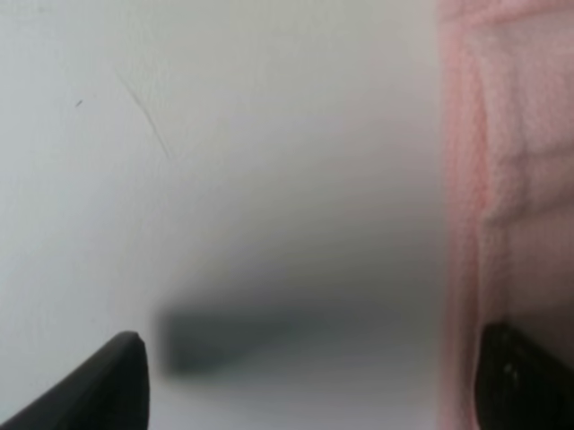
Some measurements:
Question: Estimate depth: the spot at pixel 238,76. Measure in mm.
Answer: 99 millimetres

Question: How far would I have to move to get from the spot at pixel 146,346 to the spot at pixel 238,76 in a straight line in mm?
Answer: 63 millimetres

Question: What distance is there between the spot at pixel 237,390 and the spot at pixel 560,38 in mm?
Answer: 98 millimetres

Question: How far away from the viewer does the spot at pixel 237,390 sit in mm?
Answer: 125 millimetres

Question: camera to the spot at pixel 108,221 distance pls
Measure in mm.
Answer: 110 millimetres

